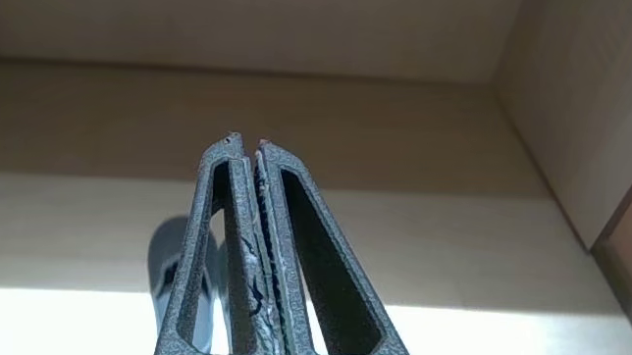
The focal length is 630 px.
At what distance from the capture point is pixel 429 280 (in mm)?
1069

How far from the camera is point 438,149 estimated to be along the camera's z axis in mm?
1342

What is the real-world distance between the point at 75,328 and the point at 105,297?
0.068m

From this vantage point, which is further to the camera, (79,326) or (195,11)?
(195,11)

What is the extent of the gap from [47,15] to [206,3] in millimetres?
351

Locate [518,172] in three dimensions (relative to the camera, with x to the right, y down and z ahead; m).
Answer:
(0.386, -0.012, 1.329)

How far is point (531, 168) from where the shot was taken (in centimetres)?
134.7

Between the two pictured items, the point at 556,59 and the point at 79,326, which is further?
the point at 556,59

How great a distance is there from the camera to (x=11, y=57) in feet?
4.438

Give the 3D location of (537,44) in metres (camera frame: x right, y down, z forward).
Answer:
(0.433, -0.269, 1.369)

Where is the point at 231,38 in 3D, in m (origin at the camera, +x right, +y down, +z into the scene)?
(-0.195, -0.311, 1.401)

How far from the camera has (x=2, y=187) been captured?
3.460 feet

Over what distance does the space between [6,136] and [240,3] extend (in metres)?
0.567

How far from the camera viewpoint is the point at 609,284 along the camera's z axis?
113.7 centimetres

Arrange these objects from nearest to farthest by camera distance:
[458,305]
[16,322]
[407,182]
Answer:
[16,322], [458,305], [407,182]

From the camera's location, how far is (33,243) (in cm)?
97.7

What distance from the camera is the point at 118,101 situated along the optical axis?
129.3 centimetres

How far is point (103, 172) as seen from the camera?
1128mm

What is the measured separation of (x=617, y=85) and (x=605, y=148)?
0.104 meters

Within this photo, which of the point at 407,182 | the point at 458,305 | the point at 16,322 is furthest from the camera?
the point at 407,182

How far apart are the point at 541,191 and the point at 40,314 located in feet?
3.091

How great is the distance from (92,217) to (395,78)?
2.607ft

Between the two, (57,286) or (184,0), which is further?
(184,0)
